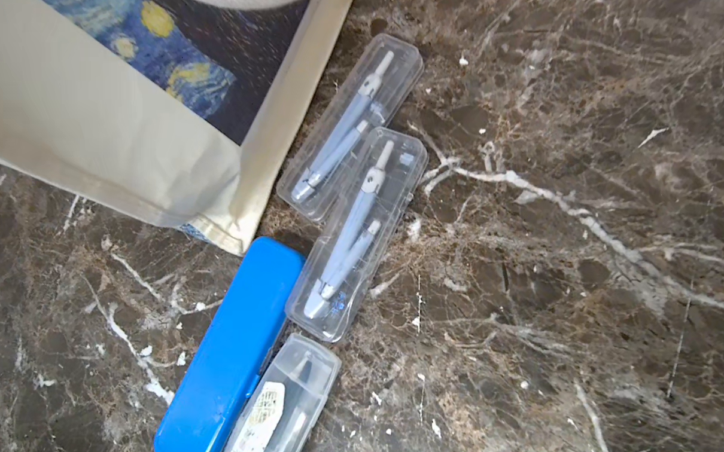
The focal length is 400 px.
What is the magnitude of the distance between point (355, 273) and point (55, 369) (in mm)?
303

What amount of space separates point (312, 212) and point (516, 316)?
0.506ft

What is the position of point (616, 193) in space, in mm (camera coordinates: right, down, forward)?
(147, -18, 215)

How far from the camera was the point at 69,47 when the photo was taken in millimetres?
211

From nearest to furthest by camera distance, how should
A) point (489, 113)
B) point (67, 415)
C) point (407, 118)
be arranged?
point (489, 113), point (407, 118), point (67, 415)

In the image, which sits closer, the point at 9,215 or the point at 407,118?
the point at 407,118

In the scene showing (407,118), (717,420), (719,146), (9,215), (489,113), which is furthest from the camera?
(9,215)

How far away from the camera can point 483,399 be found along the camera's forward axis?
214 millimetres

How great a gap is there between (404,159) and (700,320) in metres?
0.191

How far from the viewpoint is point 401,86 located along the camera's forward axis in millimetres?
298

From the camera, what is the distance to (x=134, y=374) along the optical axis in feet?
1.124

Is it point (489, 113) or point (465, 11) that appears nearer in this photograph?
point (489, 113)

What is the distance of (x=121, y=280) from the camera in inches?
15.13

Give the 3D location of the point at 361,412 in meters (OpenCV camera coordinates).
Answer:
(0.001, 0.109, 0.245)

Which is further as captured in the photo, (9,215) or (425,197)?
(9,215)

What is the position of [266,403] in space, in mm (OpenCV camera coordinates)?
(-58, 105, 256)

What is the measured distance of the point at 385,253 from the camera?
271mm

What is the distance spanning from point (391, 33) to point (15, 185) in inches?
17.71

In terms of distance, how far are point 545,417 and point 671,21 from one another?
0.235 m

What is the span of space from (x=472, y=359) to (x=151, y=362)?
258mm

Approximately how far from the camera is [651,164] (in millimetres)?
211

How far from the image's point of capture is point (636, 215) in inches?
8.13

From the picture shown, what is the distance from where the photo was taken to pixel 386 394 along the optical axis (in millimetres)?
241
